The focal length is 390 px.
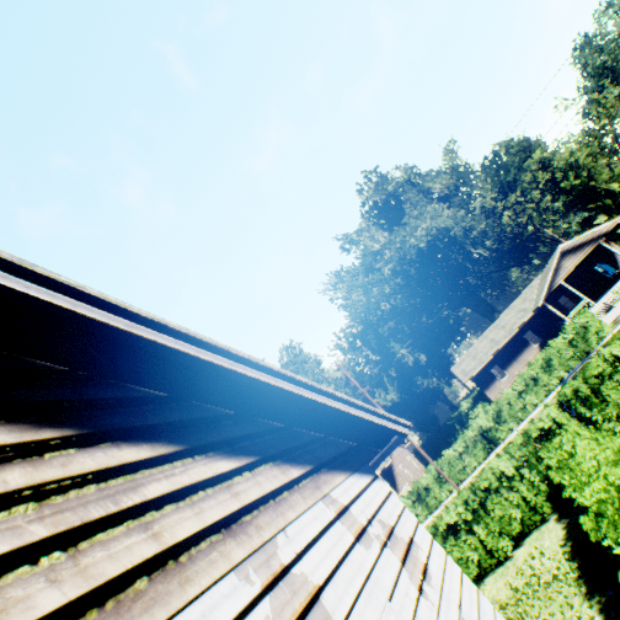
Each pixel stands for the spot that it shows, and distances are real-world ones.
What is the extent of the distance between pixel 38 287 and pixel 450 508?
1458 centimetres

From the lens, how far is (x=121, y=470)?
8.21ft

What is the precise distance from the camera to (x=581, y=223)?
192 ft

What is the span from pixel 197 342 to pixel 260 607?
1841 millimetres

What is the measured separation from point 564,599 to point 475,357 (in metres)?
38.5

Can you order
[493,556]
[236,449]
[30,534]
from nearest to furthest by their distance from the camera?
[30,534] < [236,449] < [493,556]

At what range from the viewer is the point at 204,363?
3.34 meters

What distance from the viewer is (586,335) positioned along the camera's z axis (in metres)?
27.4

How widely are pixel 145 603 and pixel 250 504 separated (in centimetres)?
119

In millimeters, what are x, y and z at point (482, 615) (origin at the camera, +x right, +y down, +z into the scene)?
(1872, 3299, 4538)

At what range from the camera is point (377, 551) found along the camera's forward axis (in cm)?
398

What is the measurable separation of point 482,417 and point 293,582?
2934cm

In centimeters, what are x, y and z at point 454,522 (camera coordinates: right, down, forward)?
(476, 696, 1359)

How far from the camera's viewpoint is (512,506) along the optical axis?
13.0 m

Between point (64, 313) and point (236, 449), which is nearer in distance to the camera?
point (64, 313)

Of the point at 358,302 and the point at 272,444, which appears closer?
the point at 272,444

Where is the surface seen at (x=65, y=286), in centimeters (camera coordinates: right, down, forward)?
(-157, -16, 250)

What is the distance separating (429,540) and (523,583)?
8.26 meters

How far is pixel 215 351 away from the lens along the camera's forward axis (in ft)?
11.5

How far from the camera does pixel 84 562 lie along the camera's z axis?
1936mm

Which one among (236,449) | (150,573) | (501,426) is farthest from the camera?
(501,426)

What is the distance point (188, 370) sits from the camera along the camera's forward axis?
3.47 m

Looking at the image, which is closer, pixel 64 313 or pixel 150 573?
pixel 150 573
